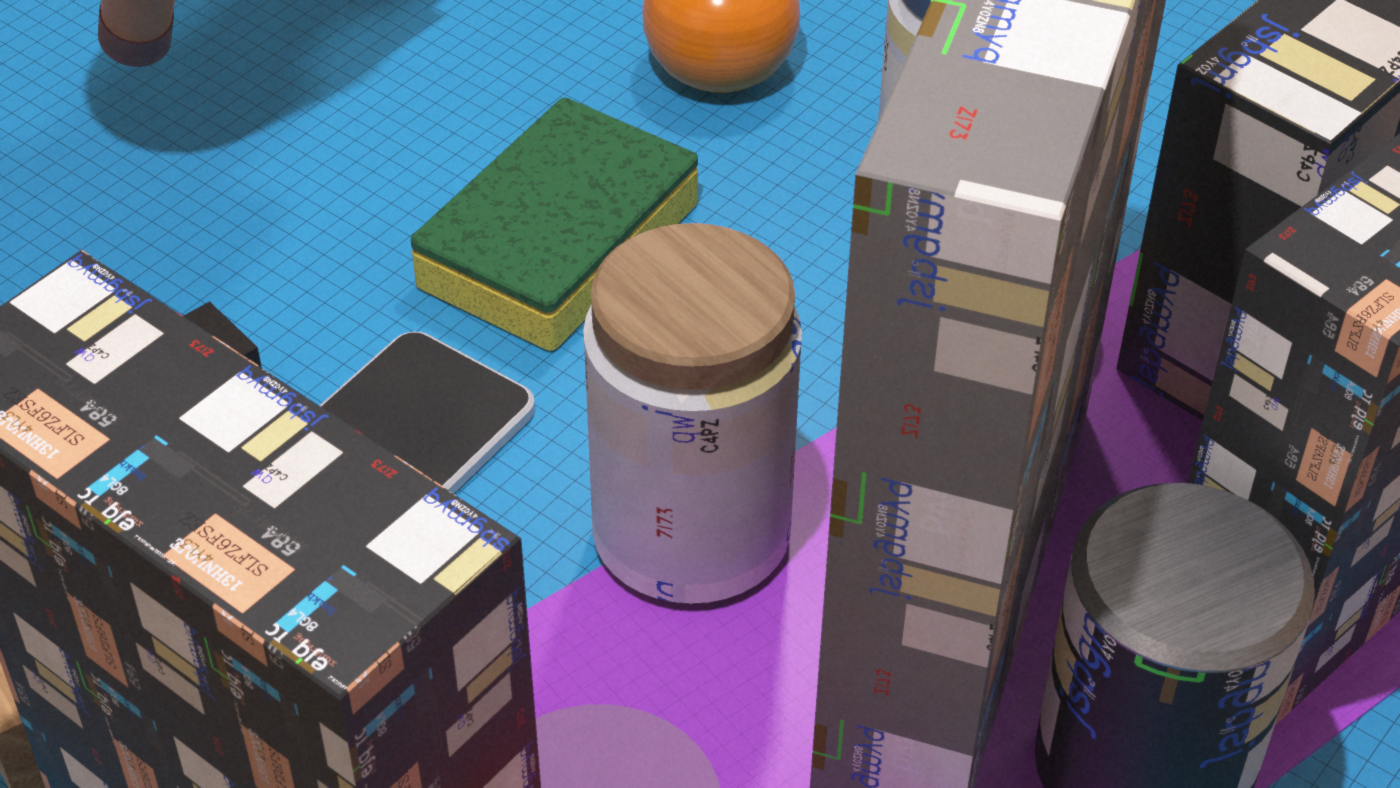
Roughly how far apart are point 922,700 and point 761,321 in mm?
133

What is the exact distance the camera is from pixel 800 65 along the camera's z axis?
104.1 cm

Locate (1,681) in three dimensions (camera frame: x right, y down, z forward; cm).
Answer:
(-23.1, 9.5, 75.4)

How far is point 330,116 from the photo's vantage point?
101.4 cm

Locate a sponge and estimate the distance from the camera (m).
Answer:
[551,220], 0.926 m

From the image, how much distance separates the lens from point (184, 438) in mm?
572

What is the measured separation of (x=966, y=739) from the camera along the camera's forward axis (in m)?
0.72

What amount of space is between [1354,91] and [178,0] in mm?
557

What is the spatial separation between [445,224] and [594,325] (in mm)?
188

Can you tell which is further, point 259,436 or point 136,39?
point 136,39

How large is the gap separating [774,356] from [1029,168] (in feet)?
0.64

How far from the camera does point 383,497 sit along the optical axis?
22.00 inches

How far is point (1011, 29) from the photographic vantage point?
0.60 metres

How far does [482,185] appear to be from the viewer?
941mm

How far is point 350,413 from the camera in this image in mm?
880

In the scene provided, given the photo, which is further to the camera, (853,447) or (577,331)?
(577,331)

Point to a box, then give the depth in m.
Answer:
(1250,167), 0.798 m

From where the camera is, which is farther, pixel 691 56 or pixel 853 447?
pixel 691 56

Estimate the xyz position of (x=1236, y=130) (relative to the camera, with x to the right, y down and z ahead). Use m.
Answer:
(0.187, -0.092, 0.793)
